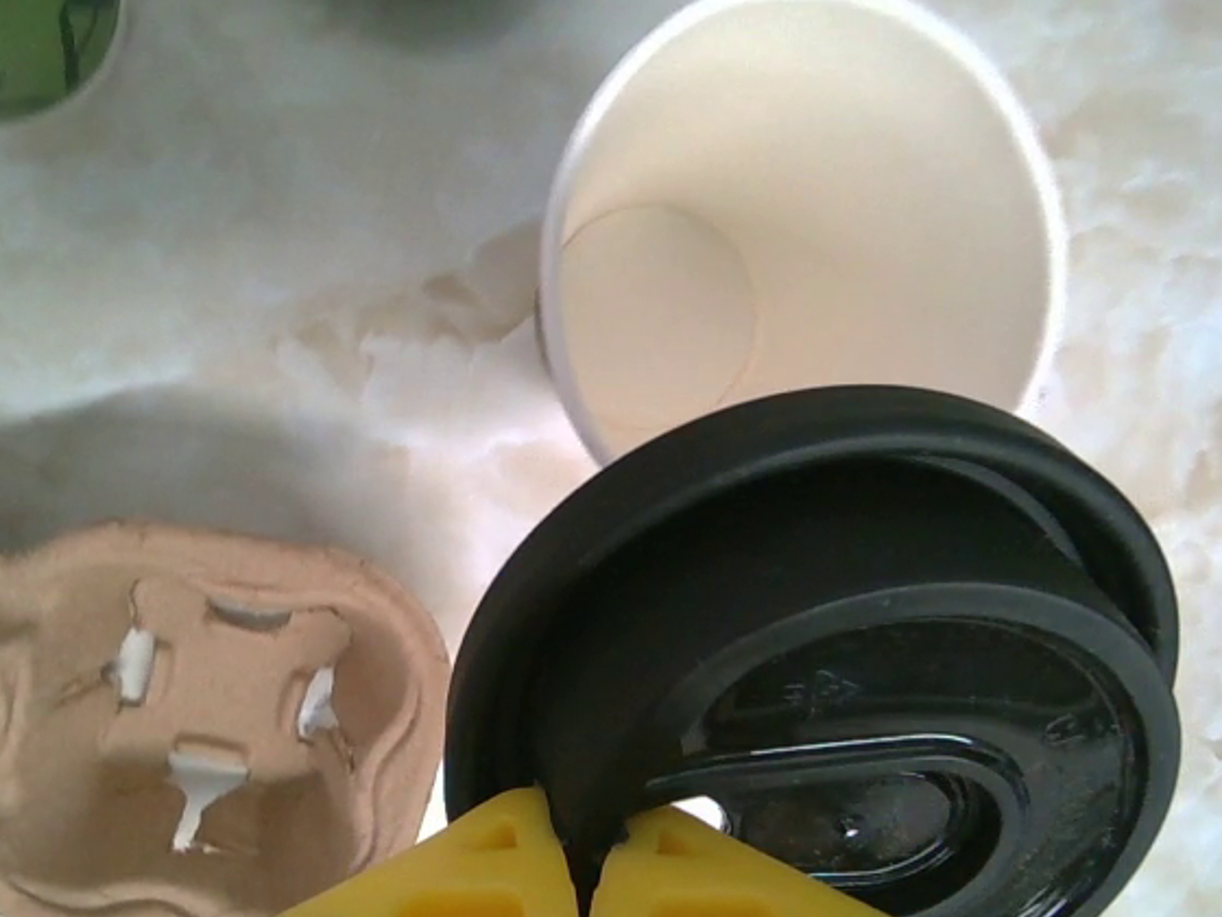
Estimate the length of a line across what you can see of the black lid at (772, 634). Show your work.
Physical size ~ 7.6 cm
Edges: (516, 553), (1175, 762)
Size in the image = sqrt((1175 - 516)**2 + (762 - 553)**2) = 691 px
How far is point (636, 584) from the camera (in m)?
0.083
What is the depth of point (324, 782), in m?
0.238
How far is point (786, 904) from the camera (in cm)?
6.9
